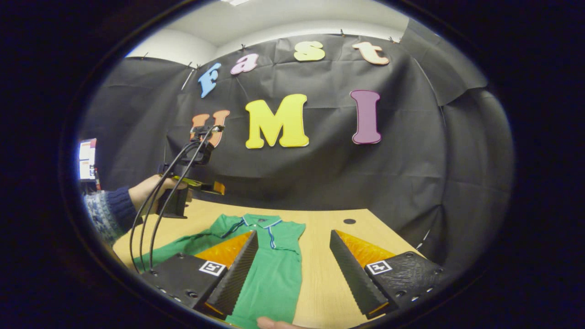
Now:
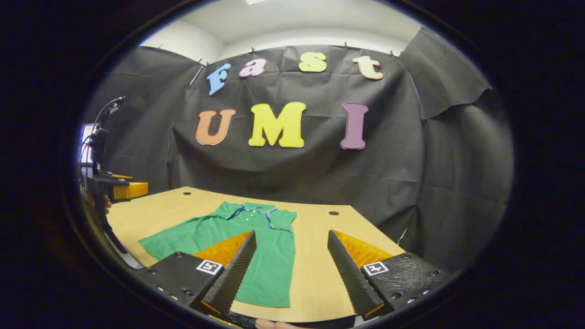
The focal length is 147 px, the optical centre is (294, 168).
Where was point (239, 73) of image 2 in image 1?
[231, 71]
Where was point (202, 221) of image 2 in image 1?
[194, 240]
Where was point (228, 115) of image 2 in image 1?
[222, 116]
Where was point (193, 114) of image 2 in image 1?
[186, 119]
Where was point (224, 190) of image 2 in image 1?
[223, 200]
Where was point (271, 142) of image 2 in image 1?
[271, 143]
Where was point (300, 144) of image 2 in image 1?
[305, 142]
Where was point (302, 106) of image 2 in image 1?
[303, 98]
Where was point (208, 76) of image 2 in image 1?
[199, 79]
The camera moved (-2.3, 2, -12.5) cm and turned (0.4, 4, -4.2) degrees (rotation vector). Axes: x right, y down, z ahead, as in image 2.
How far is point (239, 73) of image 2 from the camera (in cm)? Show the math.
Same point in image 1: (231, 71)
Lens distortion: too large to triangulate
Depth ≈ 87.4 cm
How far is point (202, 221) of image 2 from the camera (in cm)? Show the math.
Same point in image 1: (194, 240)
Lens distortion: too large to triangulate
Depth ≈ 45.1 cm
